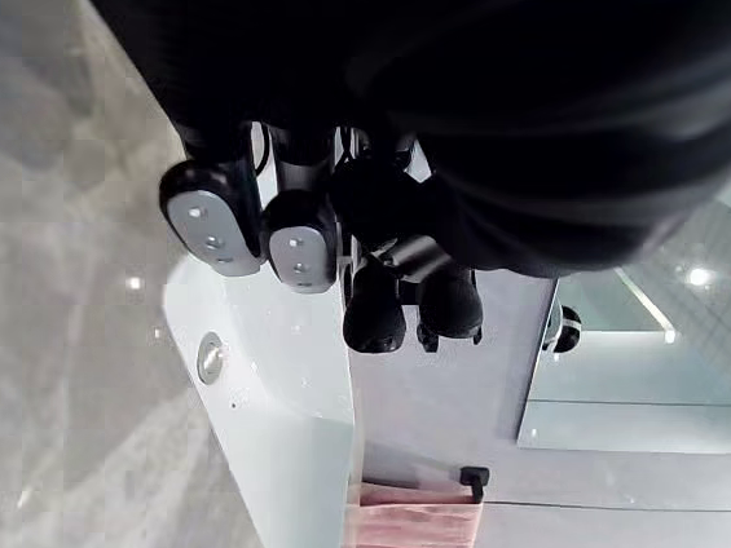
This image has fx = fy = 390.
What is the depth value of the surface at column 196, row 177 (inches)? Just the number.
3.5
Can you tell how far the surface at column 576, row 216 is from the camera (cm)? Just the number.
5.2
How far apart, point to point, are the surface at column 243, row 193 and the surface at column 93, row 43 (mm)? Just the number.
71
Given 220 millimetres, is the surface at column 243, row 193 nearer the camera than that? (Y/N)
Y
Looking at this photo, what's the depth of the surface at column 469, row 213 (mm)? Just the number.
64
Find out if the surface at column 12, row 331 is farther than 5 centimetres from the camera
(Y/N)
Y
